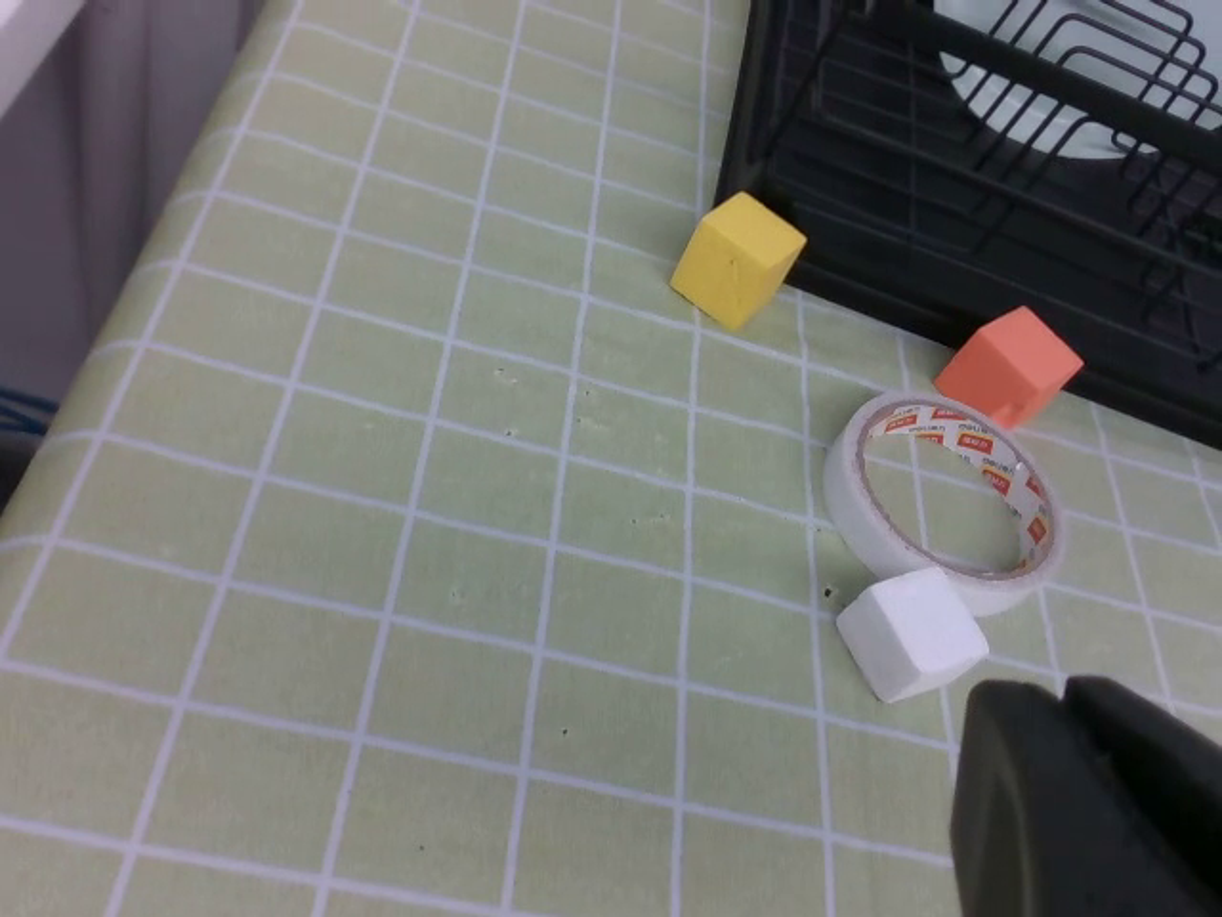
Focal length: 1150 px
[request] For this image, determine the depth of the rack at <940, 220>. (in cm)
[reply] That's 55.6 centimetres.
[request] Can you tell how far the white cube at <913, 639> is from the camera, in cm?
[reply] 38.3 centimetres from the camera.
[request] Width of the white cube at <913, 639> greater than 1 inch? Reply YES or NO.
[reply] YES
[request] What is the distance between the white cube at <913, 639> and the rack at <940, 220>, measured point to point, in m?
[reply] Looks like 0.254 metres.
